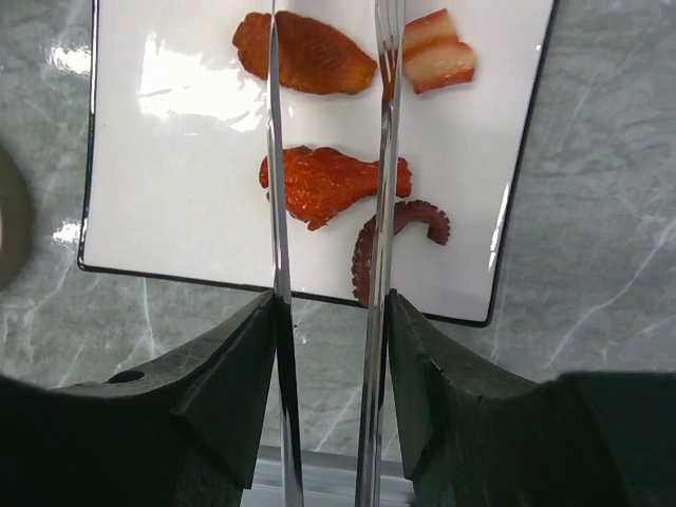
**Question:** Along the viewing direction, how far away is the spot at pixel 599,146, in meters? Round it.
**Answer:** The spot at pixel 599,146 lies at roughly 0.22 meters from the camera.

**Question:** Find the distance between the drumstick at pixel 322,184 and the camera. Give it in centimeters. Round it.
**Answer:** The estimated depth of the drumstick at pixel 322,184 from the camera is 19 centimeters.

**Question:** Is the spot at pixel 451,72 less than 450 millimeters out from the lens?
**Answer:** yes

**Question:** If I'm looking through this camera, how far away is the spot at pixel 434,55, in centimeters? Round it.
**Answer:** The z-distance from the camera to the spot at pixel 434,55 is 19 centimeters.

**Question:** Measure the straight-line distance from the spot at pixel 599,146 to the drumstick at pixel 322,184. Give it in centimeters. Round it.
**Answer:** The direct distance between the spot at pixel 599,146 and the drumstick at pixel 322,184 works out to 15 centimeters.

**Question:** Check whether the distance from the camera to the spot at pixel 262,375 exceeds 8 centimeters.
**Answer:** yes

